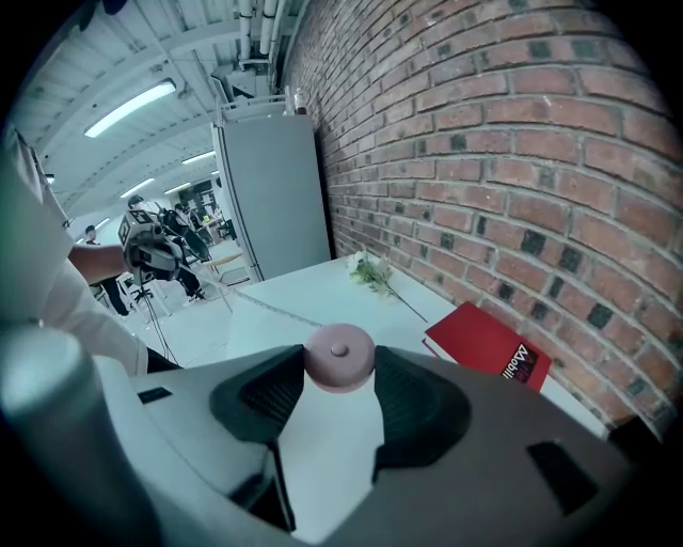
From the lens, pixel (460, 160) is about 26.5 centimeters away.
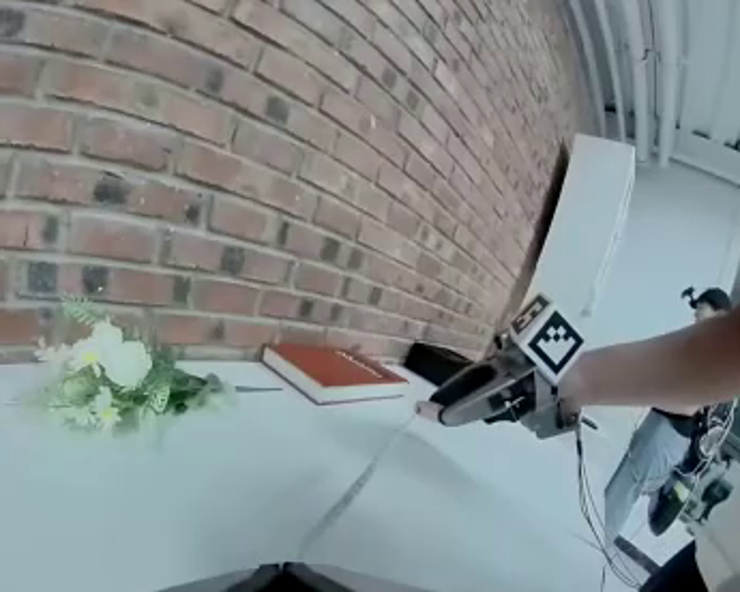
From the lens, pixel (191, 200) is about 40.7 centimeters away.
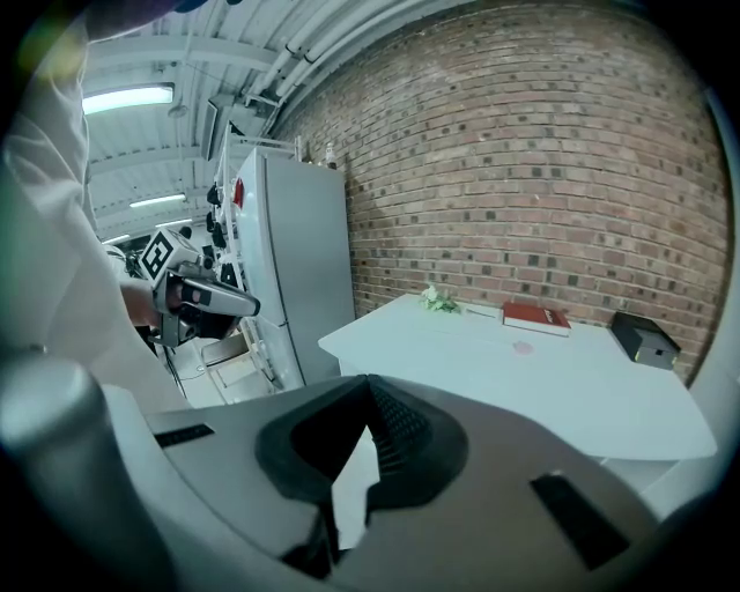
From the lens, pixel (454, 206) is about 70.3 centimeters away.
